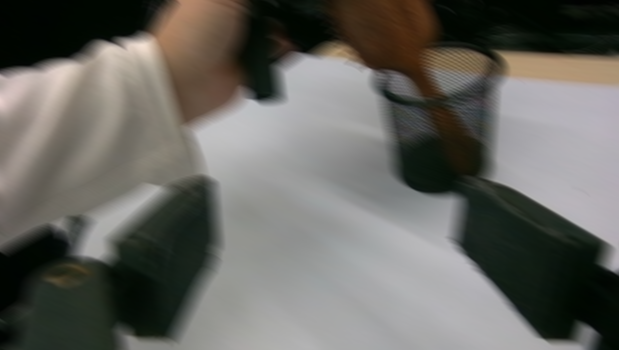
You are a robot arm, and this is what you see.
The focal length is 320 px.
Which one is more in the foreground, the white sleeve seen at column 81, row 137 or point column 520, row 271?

Point column 520, row 271 is closer to the camera.

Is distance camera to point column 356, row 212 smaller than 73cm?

yes

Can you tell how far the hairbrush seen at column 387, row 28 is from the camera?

Depth: 24.7cm.

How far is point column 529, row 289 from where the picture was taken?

Roughly 7.1cm from the viewpoint.

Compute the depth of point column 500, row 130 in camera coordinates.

The camera is 31.2cm from point column 500, row 130.

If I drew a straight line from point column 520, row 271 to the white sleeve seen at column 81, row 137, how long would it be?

About 21.7cm, straight-line.

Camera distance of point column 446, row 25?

155.9cm.

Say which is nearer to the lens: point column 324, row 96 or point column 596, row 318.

It looks like point column 596, row 318 is nearer.

